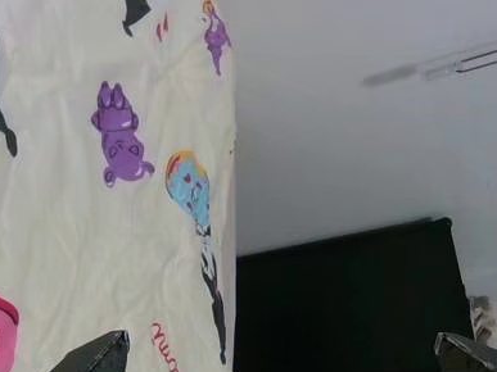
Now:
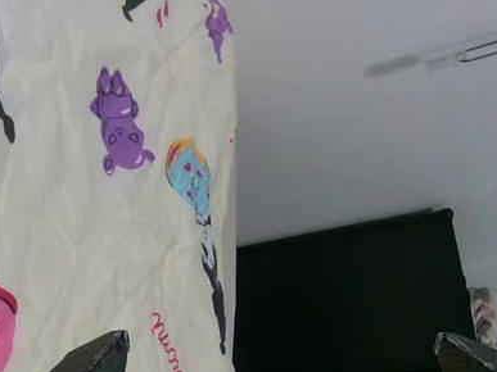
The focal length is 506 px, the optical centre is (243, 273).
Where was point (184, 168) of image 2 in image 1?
[183, 180]
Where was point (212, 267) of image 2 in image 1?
[212, 277]
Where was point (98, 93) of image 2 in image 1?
[98, 106]
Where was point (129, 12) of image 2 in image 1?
[129, 26]
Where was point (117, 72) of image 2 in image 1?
[117, 86]
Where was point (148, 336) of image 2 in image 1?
[148, 346]
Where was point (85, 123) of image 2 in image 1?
[86, 136]
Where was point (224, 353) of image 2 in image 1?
[224, 363]
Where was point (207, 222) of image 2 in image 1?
[207, 233]
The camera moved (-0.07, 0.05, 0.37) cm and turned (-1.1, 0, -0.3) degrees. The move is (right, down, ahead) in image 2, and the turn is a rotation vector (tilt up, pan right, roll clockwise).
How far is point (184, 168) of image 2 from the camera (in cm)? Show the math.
In image 1: (183, 180)
Lens distortion: small
With the camera's turn undone = (183, 180) rotated by (1.1, 0, 0.3) degrees = (183, 170)
Shift in y = 170 − 168 = 2 px, too small to triangulate
Depth by eye ≈ 69.5 cm
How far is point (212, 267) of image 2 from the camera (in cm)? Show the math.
In image 1: (212, 277)
Lens distortion: small
With the camera's turn undone = (212, 277) rotated by (1.1, 0, 0.3) degrees = (212, 267)
Shift in x = 212 − 212 = 0 px, too small to triangulate
Depth by eye ≈ 75.7 cm
